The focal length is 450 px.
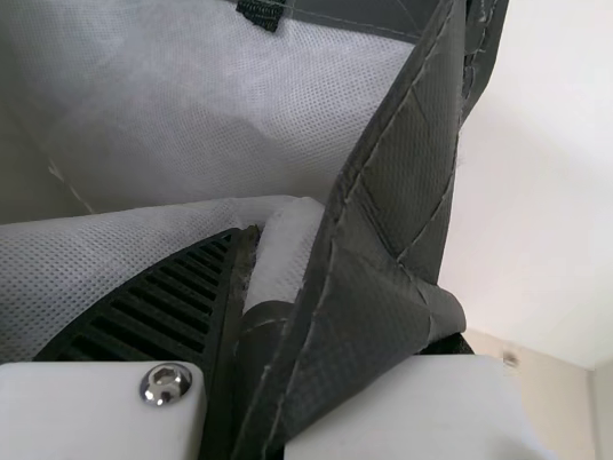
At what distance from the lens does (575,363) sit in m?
0.48

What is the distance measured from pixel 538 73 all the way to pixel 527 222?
0.432ft

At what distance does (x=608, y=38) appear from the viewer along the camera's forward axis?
0.775 ft

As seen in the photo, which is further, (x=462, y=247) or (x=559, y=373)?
(x=559, y=373)

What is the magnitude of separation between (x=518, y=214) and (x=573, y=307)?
0.431 feet

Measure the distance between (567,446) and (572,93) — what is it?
13.37 inches

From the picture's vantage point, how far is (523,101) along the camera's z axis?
27.8cm

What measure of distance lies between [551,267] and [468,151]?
5.64 inches

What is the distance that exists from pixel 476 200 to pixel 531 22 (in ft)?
0.47

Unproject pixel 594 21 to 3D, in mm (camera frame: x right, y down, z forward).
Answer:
(152, -110, 232)

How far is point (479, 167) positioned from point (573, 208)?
77 millimetres

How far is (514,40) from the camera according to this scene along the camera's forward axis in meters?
0.25

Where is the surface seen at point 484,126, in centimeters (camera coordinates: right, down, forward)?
(12.0, -7.0, 30.0)

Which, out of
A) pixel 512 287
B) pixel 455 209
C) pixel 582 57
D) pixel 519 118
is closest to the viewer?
pixel 582 57

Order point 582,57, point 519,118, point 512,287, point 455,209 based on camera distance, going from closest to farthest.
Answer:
1. point 582,57
2. point 519,118
3. point 455,209
4. point 512,287

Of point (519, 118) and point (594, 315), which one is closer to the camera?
point (519, 118)

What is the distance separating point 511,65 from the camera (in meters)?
0.26

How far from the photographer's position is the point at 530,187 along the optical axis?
1.073 feet

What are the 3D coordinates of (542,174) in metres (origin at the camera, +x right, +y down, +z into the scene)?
(0.167, -0.039, 0.316)

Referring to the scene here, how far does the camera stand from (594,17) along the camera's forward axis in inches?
9.07

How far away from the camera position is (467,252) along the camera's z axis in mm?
400

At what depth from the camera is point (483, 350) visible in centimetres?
47.2

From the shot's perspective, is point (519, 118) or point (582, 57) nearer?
point (582, 57)
